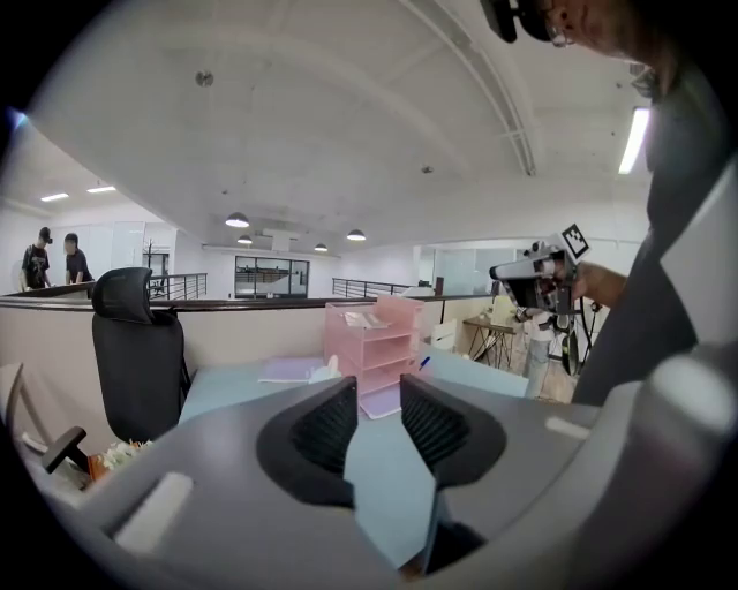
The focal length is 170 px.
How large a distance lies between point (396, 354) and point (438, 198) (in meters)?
4.478

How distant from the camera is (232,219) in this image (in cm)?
283.0

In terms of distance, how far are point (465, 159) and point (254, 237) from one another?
6916mm

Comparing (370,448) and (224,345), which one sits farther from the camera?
(224,345)

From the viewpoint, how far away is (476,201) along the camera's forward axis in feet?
10.694

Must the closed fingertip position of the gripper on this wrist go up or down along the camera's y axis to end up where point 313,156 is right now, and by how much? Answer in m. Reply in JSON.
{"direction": "up", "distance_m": 2.758}

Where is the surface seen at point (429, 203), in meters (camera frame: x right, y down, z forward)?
(1.500, -2.270, 4.048)

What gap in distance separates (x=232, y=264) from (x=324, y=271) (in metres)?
3.570

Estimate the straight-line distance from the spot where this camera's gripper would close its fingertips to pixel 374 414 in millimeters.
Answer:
453

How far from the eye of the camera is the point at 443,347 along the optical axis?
127.3cm

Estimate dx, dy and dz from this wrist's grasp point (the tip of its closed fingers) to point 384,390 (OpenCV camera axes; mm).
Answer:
(40, 300, 456)

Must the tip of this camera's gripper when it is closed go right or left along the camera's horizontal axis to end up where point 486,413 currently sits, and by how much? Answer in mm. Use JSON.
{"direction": "right", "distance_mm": 34}

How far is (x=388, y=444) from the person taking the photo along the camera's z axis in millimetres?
339

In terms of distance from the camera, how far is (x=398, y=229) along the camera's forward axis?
483.8 centimetres

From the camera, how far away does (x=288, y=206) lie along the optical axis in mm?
4788

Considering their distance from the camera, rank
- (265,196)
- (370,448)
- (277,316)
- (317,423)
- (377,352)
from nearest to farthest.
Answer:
(317,423)
(370,448)
(377,352)
(277,316)
(265,196)

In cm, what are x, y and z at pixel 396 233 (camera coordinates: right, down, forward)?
(73.3, -171.6, 492.5)

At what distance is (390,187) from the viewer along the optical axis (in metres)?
3.969

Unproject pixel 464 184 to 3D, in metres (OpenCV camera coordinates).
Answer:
(2.171, -2.495, 3.385)

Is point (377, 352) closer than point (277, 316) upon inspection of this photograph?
Yes

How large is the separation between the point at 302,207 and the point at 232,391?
18.642 ft

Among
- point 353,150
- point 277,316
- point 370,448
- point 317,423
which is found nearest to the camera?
point 317,423

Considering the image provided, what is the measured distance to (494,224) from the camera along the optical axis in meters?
3.099

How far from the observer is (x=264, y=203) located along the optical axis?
4.341 m

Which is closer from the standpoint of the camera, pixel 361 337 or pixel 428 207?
pixel 361 337

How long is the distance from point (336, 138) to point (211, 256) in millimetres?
5679

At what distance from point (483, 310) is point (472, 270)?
10.032 feet
